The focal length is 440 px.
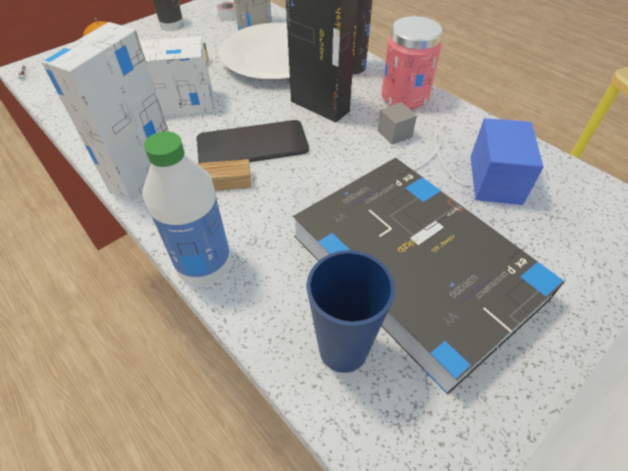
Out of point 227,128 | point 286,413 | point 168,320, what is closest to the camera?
point 286,413

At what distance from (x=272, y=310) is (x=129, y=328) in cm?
88.1

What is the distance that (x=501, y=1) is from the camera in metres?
2.45

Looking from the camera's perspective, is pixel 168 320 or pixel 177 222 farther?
pixel 168 320

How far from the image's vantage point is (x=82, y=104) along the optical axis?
43.5 centimetres

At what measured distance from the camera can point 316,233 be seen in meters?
0.46

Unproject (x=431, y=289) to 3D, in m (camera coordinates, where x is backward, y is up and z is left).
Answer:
(-0.417, -0.052, -0.112)

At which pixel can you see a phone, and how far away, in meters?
[253, 142], 0.601 meters

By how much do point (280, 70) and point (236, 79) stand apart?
0.07 meters

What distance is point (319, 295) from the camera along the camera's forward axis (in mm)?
368

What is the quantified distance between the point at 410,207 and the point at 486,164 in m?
0.11

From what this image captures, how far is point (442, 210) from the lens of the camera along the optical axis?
48.2 centimetres

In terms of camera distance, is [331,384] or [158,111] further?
[158,111]

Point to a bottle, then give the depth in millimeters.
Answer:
[185, 211], 378 millimeters

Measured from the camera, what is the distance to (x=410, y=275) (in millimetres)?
428

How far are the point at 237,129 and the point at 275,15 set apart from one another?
0.38 m

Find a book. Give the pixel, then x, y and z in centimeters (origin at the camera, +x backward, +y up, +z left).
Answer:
[432,268], at (-43.3, -3.3, -11.8)

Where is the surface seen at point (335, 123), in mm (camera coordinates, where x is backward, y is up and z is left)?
(-642, 166, -31)

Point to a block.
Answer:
[396, 123]

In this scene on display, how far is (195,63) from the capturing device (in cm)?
59.7

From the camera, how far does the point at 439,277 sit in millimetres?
426
